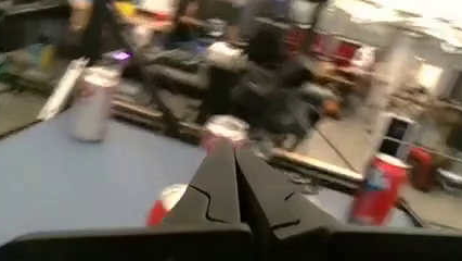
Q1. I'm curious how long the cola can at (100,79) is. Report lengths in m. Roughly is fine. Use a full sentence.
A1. Physically, the cola can at (100,79) is about 0.13 m in length.

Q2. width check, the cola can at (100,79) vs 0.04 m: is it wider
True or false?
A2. true

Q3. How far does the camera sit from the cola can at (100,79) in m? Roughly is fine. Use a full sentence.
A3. Measured from the camera, the cola can at (100,79) is 0.60 m away.

